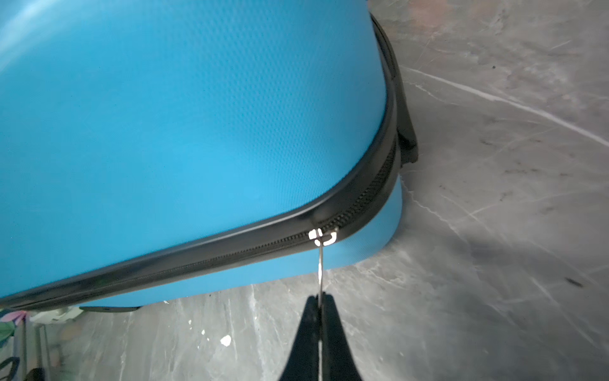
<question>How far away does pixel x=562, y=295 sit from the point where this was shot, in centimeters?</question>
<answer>12.3</answer>
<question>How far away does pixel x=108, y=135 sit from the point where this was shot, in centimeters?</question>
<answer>6.1</answer>
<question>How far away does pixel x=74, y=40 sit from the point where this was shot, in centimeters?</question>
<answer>4.8</answer>
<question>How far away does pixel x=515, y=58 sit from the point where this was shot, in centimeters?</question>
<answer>20.1</answer>
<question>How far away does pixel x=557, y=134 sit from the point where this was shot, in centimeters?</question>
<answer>15.9</answer>
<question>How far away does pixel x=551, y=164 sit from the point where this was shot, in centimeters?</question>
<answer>15.2</answer>
